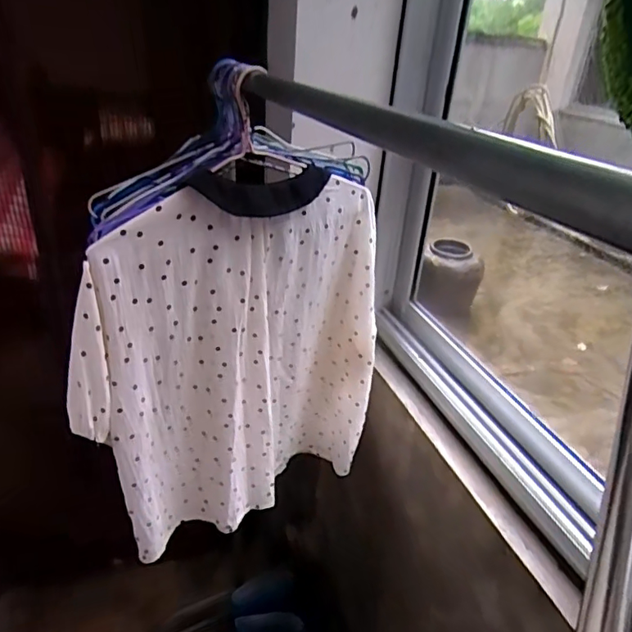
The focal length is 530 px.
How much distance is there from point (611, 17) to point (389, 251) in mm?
590

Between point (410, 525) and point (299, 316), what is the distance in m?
0.447

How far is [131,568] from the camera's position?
153.6cm

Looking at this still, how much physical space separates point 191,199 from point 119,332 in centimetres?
18.1

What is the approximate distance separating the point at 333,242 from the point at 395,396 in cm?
32.4

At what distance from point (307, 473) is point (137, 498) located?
73.6cm

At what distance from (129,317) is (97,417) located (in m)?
0.132

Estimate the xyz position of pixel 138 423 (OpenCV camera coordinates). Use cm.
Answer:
(-23.4, 14.2, 69.3)

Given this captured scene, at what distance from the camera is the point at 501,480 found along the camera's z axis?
0.771 meters

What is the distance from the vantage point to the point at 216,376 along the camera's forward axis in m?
0.755

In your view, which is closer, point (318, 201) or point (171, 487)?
point (318, 201)

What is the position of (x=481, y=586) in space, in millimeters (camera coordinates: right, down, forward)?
(239, 390, 758)

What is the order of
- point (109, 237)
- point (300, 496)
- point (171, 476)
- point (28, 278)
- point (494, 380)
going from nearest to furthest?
1. point (109, 237)
2. point (171, 476)
3. point (494, 380)
4. point (300, 496)
5. point (28, 278)

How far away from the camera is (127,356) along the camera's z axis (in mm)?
651

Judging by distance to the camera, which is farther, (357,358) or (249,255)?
(357,358)

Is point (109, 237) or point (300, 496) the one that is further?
point (300, 496)

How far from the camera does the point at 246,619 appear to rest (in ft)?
4.136

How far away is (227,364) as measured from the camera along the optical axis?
747 millimetres

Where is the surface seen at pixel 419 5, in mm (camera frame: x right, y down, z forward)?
(169, -507, 857)

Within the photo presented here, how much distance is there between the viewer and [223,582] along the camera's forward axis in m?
1.474

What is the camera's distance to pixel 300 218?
72.3 cm

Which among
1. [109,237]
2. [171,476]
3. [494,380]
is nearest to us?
[109,237]

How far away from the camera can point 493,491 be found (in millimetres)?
774
